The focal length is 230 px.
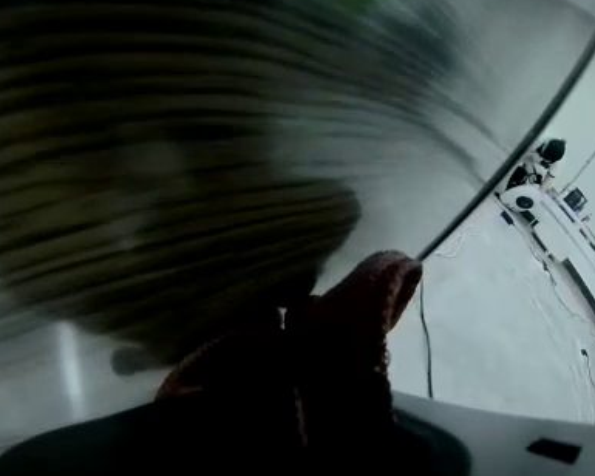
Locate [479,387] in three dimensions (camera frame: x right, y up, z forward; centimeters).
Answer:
(43.9, -33.4, 40.4)

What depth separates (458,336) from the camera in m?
0.49

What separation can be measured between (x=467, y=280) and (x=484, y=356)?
0.875ft

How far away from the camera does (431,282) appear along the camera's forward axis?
0.59m

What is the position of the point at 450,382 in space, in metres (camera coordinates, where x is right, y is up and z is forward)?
(0.332, -0.296, 0.390)

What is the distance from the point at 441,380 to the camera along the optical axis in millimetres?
386

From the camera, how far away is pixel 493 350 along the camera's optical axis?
1.643 ft

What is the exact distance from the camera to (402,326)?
0.45 metres

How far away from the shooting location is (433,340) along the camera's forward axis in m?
0.45

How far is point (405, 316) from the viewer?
473 millimetres

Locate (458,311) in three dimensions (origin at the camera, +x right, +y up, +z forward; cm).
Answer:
(44.3, -18.8, 55.0)

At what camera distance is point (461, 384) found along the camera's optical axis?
1.299 ft

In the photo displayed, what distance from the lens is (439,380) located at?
385 mm
